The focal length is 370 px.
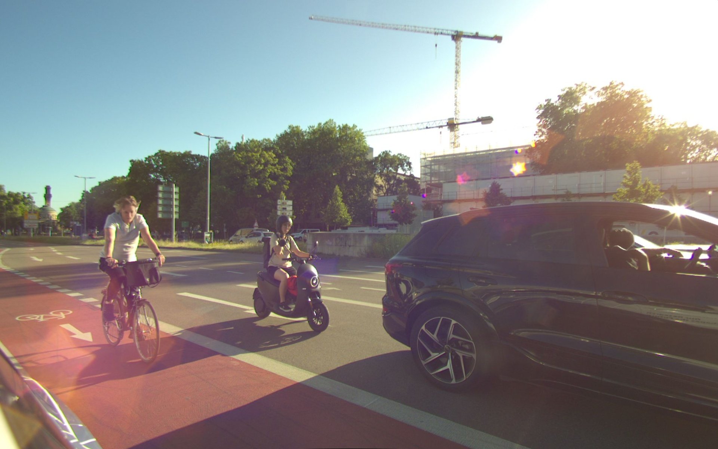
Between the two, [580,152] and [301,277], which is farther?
[580,152]

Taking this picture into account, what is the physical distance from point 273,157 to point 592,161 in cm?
4827

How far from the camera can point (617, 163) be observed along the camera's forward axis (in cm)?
4839

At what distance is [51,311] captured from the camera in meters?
6.98

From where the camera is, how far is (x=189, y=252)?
976 inches

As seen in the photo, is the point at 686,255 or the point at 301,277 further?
the point at 301,277

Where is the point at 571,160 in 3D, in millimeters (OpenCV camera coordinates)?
(30630, -8572, 52416)

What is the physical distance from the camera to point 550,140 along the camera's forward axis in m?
52.9

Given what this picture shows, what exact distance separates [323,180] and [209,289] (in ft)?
211

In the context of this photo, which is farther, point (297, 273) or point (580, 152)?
point (580, 152)

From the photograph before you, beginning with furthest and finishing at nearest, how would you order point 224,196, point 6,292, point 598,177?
1. point 224,196
2. point 598,177
3. point 6,292

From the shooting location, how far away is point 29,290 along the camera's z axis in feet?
31.5

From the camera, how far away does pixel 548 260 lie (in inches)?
115

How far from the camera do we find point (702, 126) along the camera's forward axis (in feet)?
180

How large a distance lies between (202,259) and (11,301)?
10908mm

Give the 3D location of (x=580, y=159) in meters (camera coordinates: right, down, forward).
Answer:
(31.48, -8.55, 51.66)

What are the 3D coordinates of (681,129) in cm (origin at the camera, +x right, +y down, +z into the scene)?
(5024, -1399, 5719)

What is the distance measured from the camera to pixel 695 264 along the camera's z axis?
3.46 meters

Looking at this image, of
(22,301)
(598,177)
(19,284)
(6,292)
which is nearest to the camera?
(22,301)

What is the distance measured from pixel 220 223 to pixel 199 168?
53.7 ft

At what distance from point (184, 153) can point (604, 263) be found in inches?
3299

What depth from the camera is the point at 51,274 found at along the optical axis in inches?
519

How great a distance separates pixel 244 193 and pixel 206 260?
43850 mm
